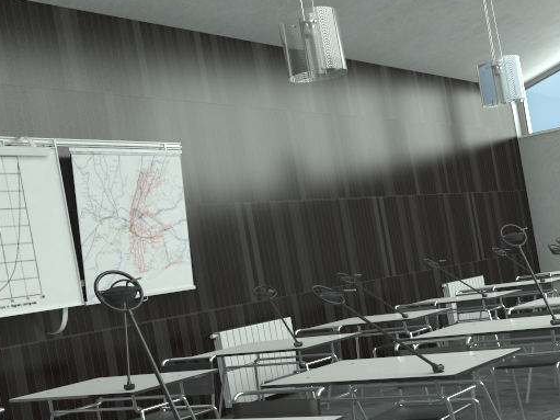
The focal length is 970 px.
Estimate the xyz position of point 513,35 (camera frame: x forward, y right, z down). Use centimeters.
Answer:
(1217, 283, -210)

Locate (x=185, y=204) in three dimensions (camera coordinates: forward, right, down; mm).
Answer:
(7908, -767, -43)

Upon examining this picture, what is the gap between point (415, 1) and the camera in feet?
32.4

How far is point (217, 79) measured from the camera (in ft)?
28.3

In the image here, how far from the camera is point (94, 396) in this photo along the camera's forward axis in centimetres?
467

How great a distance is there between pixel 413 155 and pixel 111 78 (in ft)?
16.2

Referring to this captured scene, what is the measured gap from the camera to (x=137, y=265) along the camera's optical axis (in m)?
7.18

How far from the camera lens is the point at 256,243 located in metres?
8.62

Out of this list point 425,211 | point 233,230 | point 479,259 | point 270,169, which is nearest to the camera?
point 233,230

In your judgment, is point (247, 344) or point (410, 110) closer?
point (247, 344)

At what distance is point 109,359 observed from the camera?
6.88 meters

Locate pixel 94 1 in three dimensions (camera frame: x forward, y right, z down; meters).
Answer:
(7.35, -1.39, -1.55)

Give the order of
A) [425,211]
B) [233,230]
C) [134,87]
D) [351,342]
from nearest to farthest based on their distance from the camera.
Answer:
[134,87]
[233,230]
[351,342]
[425,211]

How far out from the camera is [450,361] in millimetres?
4024

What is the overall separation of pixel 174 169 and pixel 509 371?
330 cm

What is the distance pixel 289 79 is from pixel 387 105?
534 centimetres

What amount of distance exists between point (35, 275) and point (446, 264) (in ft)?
21.6

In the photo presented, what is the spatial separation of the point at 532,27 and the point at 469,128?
152cm

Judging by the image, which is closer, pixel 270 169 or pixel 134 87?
pixel 134 87

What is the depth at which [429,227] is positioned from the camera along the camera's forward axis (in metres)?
11.5

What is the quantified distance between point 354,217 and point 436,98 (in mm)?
2888

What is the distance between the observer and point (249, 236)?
855cm

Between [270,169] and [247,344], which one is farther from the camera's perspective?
[270,169]
